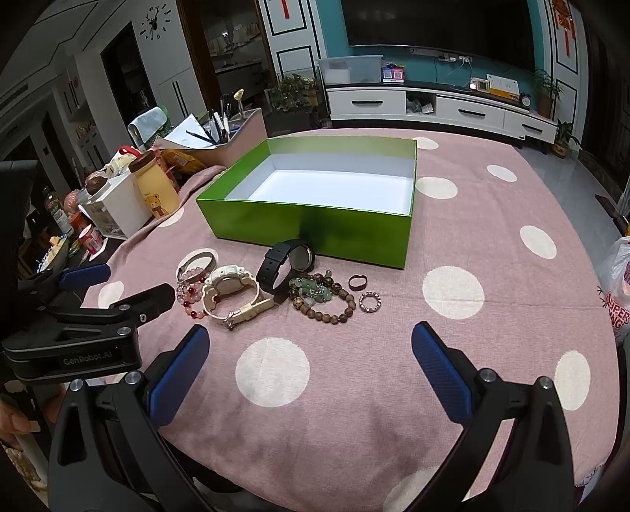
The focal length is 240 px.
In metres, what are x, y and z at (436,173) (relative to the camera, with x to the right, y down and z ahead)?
(0.226, -0.149, 0.378)

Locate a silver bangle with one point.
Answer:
(197, 260)

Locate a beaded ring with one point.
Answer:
(370, 301)

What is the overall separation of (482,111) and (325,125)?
1.336 meters

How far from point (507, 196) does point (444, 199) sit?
137mm

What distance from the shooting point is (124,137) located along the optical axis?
248.3cm

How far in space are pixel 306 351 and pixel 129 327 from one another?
0.159 m

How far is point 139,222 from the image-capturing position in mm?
437

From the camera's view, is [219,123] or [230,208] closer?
[230,208]

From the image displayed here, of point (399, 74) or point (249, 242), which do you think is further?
point (399, 74)

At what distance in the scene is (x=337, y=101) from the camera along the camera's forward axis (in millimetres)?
1587

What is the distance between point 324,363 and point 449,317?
0.419ft

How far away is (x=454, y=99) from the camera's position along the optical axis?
1284 mm

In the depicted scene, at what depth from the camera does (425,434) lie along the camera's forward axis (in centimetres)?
13.8

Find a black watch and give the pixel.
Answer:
[284, 266]

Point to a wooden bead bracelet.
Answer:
(325, 301)

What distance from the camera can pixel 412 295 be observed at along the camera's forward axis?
23.1 cm

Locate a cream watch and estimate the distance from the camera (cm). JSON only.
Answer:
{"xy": [230, 290], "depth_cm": 26.5}

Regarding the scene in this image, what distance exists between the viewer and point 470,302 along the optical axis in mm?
209

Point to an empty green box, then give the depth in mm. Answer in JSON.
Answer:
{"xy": [307, 230], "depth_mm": 264}

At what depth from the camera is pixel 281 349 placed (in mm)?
217

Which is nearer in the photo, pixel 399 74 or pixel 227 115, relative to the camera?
pixel 227 115

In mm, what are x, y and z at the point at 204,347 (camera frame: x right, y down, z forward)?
(-51, 44, 102)
